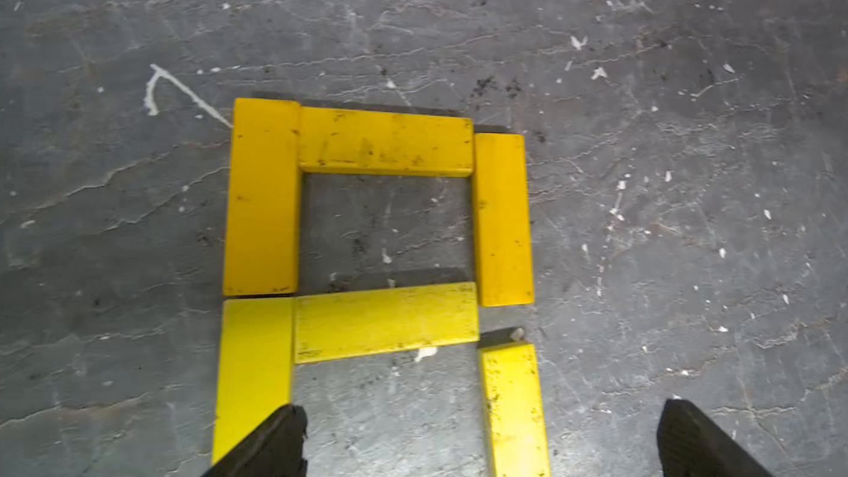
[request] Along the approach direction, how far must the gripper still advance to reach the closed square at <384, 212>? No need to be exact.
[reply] 14 centimeters
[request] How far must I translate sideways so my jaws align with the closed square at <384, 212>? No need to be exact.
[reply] left by 5 centimeters
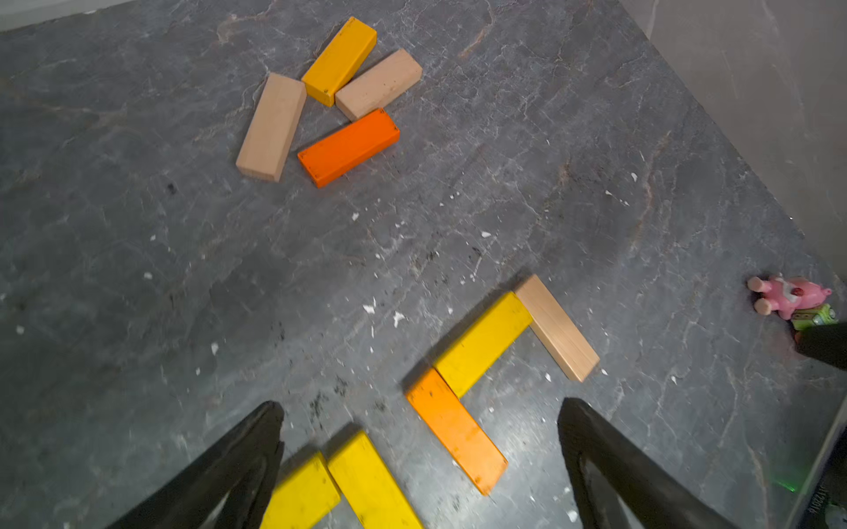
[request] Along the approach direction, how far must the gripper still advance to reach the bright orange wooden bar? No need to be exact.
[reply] 21 centimeters
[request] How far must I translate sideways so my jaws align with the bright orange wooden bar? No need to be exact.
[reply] left by 6 centimeters
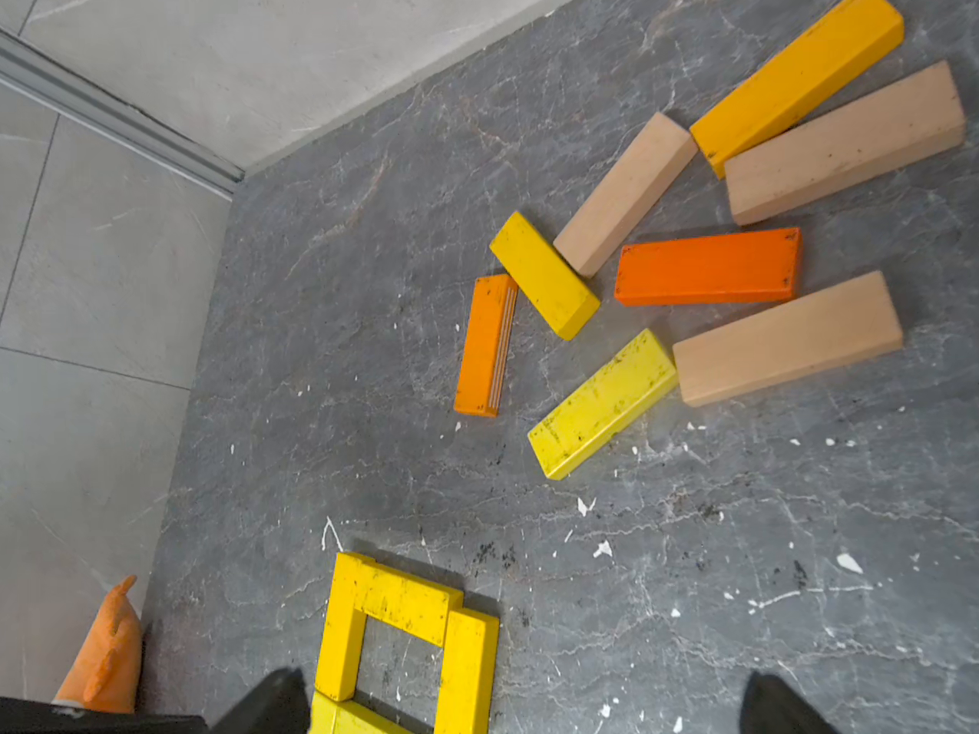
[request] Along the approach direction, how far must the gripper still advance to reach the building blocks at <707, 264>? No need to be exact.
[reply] 20 centimeters
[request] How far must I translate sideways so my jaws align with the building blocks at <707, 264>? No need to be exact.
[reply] right by 9 centimeters
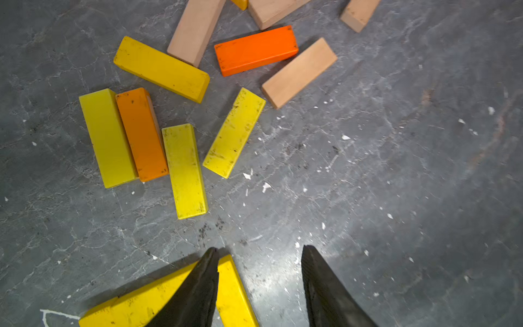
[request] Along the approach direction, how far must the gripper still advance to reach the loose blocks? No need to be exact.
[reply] 10 centimeters
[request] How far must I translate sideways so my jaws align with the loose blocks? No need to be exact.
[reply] left by 8 centimeters
